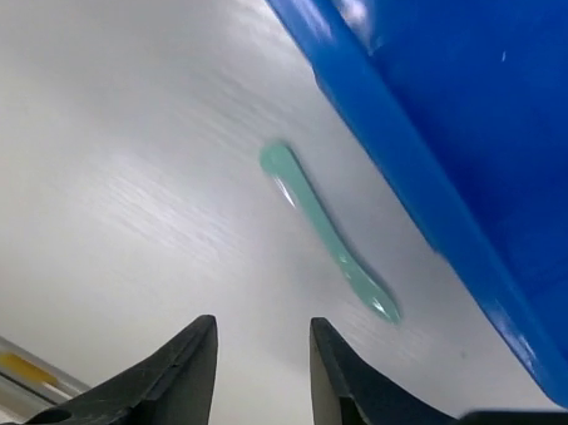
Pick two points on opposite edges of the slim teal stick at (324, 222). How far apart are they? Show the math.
True size ≈ 10.6 cm
Edges: (267, 145), (397, 321)
Size in pixels = sqrt((397 - 267)^2 + (321 - 145)^2) = 219 px
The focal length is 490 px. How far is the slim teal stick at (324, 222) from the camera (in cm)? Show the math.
Depth = focal length * true size / size in pixels = 490 * 10.6 / 219 = 23.7 cm
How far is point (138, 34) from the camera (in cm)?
21.6
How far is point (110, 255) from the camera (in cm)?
25.7
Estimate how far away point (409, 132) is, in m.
0.135
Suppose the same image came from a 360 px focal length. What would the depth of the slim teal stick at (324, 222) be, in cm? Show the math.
Depth = focal length * true size / size in pixels = 360 * 10.6 / 219 = 17.4 cm
